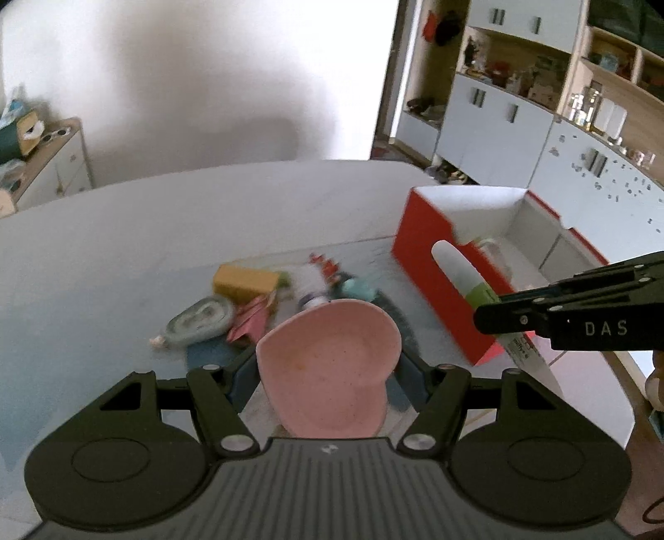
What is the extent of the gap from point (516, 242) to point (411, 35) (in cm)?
267.0

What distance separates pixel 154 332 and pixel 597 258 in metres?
0.598

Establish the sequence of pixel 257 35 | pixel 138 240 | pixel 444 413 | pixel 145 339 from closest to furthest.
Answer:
pixel 444 413 → pixel 145 339 → pixel 138 240 → pixel 257 35

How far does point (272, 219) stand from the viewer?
462 mm

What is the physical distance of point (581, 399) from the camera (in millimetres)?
285

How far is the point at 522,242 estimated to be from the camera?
485mm

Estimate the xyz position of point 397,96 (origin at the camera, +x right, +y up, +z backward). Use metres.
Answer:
(0.632, 1.736, -2.512)

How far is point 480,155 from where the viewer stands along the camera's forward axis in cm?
198.6

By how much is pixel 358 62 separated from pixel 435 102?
5.961 feet

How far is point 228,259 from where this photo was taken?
1.277ft

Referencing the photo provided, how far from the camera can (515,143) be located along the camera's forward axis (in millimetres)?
1689

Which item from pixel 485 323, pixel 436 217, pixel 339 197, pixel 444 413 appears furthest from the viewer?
pixel 339 197

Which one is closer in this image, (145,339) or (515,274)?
(145,339)

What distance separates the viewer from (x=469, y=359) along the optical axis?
1.042 feet

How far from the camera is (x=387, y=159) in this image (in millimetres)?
2498

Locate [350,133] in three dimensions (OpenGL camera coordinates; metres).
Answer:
(0.089, 0.654, -1.269)

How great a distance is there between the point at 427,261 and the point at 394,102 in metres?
2.831

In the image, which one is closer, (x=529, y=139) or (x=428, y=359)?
(x=428, y=359)

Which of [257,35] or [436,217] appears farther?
[257,35]

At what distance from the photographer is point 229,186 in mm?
518

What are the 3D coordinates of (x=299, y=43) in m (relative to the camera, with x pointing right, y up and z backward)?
(-0.112, 0.873, -0.902)

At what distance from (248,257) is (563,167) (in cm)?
195.0

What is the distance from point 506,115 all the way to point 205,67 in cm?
187.2
